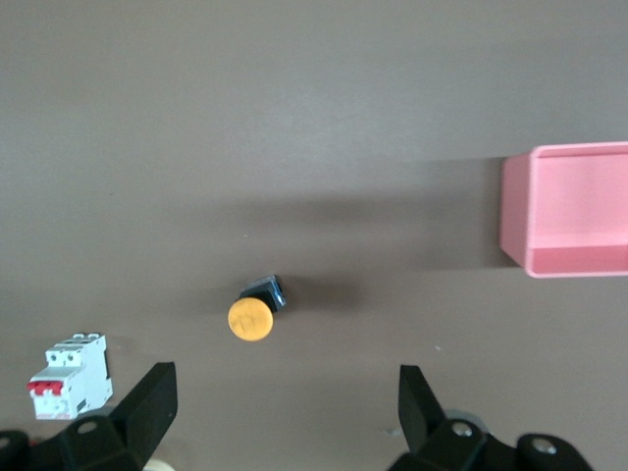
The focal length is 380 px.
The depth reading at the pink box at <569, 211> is 0.375 metres.
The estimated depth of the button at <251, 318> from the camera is 0.326 metres.
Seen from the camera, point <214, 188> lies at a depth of 0.388 metres.
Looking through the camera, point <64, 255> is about 0.407 metres away.
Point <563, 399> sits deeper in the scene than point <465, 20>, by 0.063 metres.
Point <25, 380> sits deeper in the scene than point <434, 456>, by 0.344 metres.
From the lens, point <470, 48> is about 0.355 metres away.
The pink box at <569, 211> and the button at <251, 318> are 0.326 metres apart.
